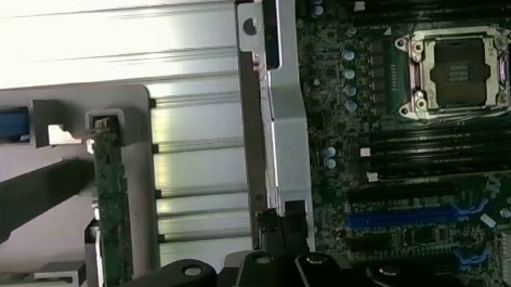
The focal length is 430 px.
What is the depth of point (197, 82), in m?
0.367
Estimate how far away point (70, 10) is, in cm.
36.5
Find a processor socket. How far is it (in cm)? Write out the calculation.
Pixel: (458, 64)
Edges: (410, 75), (508, 70)
Size in pixels = √((508 − 410)² + (75 − 70)²) = 98 px
Physical size ≈ 8.3 cm
Distance = focal length × physical size ÷ size in pixels = 430 × 8.3 ÷ 98 = 36.4 cm
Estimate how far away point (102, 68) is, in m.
0.367
